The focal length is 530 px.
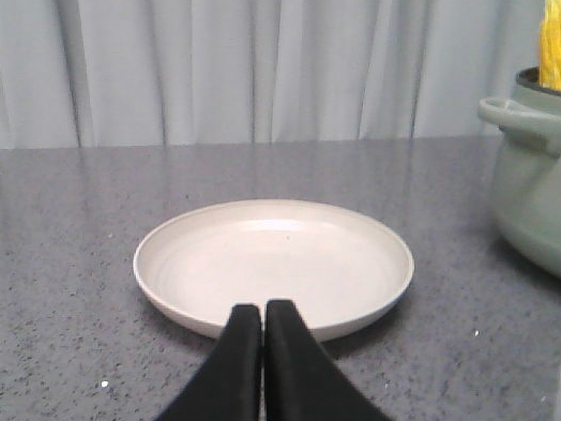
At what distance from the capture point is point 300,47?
735mm

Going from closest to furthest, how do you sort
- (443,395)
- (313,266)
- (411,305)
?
(443,395), (411,305), (313,266)

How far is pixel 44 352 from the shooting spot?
320 mm

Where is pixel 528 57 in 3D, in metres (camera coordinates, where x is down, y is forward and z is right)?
(-0.228, 0.807, 0.368)

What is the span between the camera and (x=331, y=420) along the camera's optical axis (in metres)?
0.07

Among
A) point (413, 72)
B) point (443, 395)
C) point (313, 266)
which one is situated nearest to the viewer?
point (443, 395)

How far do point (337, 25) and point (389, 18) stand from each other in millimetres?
70

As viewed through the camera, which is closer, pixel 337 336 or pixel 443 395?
pixel 443 395

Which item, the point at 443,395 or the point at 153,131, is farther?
the point at 153,131

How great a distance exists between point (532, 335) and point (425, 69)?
0.52 meters

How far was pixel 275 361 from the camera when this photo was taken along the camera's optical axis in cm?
9.2

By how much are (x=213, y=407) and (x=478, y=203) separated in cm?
53.0

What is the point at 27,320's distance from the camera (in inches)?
13.82

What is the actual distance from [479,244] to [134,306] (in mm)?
292

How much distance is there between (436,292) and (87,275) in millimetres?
264

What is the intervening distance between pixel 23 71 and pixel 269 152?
1.145 feet

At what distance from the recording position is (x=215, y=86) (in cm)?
75.0

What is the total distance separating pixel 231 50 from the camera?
2.412ft

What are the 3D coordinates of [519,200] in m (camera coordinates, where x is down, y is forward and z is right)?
(-0.007, 0.400, 0.176)

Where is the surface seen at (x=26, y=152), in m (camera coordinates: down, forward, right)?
(-0.081, 0.730, -0.354)

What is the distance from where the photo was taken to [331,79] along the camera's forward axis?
30.71 inches

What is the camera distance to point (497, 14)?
2.480 feet

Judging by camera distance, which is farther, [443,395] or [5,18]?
[5,18]
